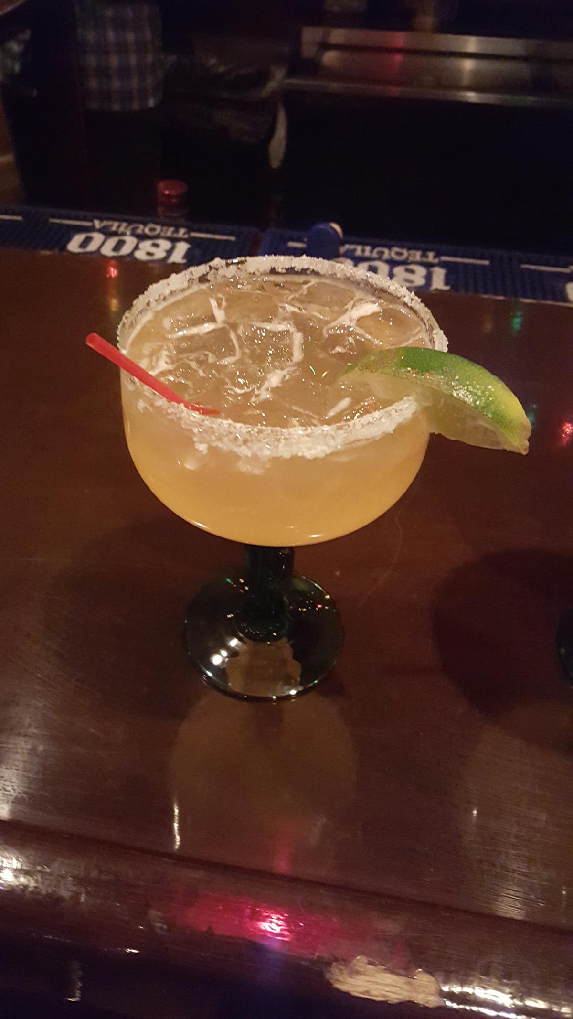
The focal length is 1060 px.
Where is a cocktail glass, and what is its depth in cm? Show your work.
Pixel: (271, 494)
Edge pixels: (261, 699), (280, 259)
Apparent size = √((280 - 261)² + (699 - 259)²) = 440 px
Physical size ≈ 16.6 cm
Distance = focal length · physical size / apparent size = 1060 · 16.6 / 440 = 40.0 cm
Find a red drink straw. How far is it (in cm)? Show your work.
Pixel: (141, 373)
Edge pixels: (86, 337), (219, 412)
Apparent size = √((219 - 86)² + (412 - 337)²) = 153 px
Physical size ≈ 5.3 cm
Distance = focal length · physical size / apparent size = 1060 · 5.3 / 153 = 36.7 cm
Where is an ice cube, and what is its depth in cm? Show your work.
Pixel: (393, 327)
Edge pixels: (360, 322), (422, 331)
Apparent size = √((422 - 360)² + (331 - 322)²) = 63 px
Physical size ≈ 2.6 cm
Distance = focal length · physical size / apparent size = 1060 · 2.6 / 63 = 43.7 cm
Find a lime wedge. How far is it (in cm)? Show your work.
Pixel: (449, 395)
Edge pixels: (366, 357), (528, 432)
Apparent size = √((528 - 366)² + (432 - 357)²) = 179 px
Physical size ≈ 6.3 cm
Distance = focal length · physical size / apparent size = 1060 · 6.3 / 179 = 37.3 cm
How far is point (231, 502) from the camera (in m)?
0.39
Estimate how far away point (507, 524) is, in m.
0.52
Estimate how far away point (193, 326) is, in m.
0.44
